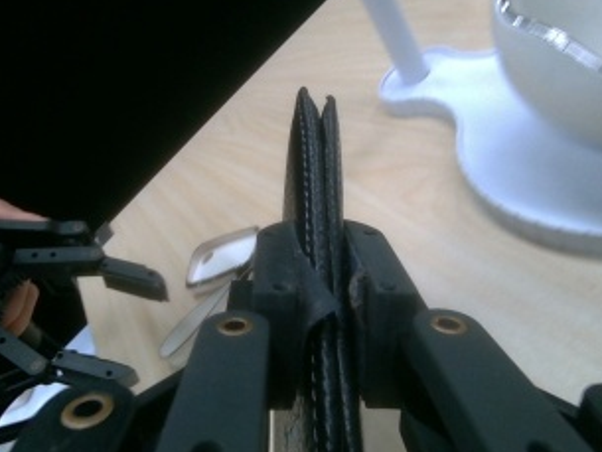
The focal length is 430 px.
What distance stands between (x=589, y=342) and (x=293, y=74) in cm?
39.9

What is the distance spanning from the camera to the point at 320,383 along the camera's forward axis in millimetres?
78

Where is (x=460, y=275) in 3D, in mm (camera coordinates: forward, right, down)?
(220, 80, 25)

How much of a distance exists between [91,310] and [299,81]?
0.316 metres

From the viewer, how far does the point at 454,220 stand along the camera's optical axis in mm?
243

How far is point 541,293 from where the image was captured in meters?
0.194

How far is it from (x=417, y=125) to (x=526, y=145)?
0.092 metres

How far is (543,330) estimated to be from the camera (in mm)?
184

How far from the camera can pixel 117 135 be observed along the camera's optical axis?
71.4 centimetres

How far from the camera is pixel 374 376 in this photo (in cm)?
7.8

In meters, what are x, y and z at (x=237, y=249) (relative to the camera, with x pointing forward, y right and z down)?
(0.316, -0.047, 0.017)

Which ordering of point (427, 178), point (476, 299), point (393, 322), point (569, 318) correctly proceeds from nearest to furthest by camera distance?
point (393, 322)
point (569, 318)
point (476, 299)
point (427, 178)

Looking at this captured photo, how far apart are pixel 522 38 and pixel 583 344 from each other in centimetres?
12.0

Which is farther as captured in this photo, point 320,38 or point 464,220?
point 320,38

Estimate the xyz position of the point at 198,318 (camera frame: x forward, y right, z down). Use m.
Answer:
(0.307, -0.075, 0.067)

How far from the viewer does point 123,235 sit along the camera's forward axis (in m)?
0.464

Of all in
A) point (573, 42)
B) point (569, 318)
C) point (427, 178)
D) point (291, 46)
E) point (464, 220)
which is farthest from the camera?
point (291, 46)

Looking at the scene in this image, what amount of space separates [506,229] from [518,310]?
45mm

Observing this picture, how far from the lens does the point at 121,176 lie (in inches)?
29.42

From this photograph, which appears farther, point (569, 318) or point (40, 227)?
point (40, 227)

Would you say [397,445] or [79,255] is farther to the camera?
[79,255]

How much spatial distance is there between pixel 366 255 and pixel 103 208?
76.1 centimetres

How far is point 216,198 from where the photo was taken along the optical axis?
404 millimetres
